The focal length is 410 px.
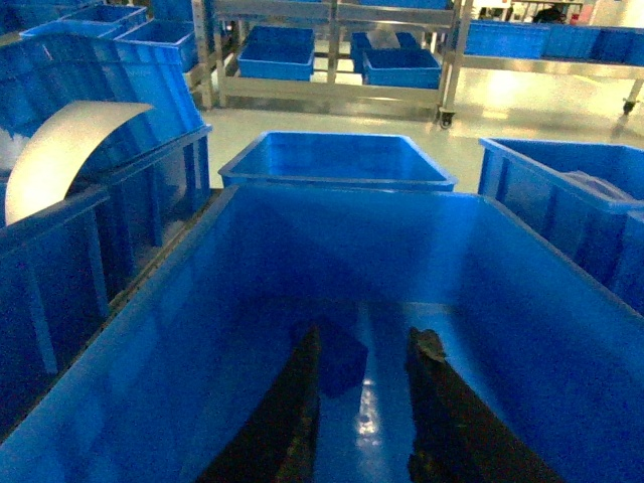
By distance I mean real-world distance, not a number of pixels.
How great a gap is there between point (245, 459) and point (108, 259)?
511 mm

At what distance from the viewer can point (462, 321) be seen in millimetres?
510

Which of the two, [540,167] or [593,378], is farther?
[540,167]

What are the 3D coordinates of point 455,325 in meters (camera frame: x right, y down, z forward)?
(0.155, 0.092, 0.505)

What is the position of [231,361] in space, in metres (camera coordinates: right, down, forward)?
(-0.105, 0.118, 0.432)

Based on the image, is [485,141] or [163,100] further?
[485,141]

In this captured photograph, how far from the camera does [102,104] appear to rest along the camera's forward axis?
0.466 metres

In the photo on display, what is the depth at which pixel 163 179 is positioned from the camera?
672mm

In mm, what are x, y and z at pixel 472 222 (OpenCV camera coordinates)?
(174, -35, 499)

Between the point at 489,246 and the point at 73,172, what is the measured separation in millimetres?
447

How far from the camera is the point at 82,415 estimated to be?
173 mm

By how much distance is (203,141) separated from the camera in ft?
2.833

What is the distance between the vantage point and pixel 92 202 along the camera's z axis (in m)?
0.425

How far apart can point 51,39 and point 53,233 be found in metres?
0.251

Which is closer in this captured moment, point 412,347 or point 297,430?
point 297,430

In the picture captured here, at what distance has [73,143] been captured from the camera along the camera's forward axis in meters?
0.425

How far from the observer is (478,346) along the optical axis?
468 millimetres

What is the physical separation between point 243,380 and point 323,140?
632 mm

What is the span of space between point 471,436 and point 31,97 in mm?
600

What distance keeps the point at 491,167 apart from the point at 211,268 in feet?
2.294

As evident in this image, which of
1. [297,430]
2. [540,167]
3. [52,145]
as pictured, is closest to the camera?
[297,430]

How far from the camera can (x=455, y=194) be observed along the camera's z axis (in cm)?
49.3

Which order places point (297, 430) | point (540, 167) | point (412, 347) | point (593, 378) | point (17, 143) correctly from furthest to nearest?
1. point (540, 167)
2. point (17, 143)
3. point (593, 378)
4. point (412, 347)
5. point (297, 430)
